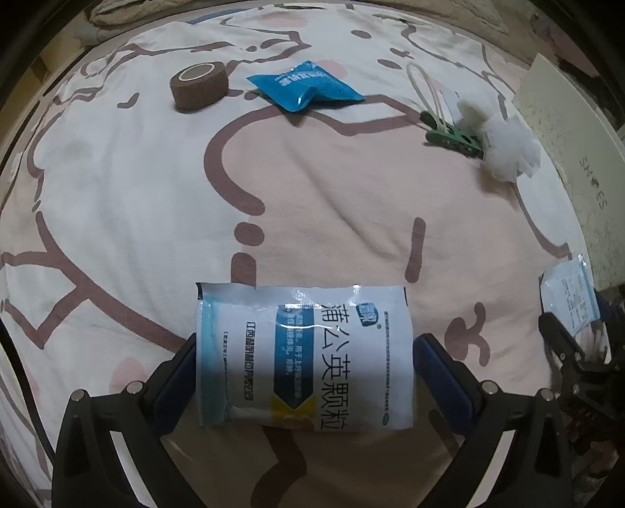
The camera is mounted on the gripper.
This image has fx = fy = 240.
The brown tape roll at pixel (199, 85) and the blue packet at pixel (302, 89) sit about 3.0 in from each other.
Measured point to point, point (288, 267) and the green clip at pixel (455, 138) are 5.7 in apart.
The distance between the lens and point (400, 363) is 3.6 in.
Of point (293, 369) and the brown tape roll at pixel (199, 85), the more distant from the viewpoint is the brown tape roll at pixel (199, 85).
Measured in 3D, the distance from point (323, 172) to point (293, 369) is 3.8 in.
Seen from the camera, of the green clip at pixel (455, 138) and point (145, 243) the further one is the green clip at pixel (455, 138).
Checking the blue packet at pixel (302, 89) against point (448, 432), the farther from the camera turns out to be the blue packet at pixel (302, 89).
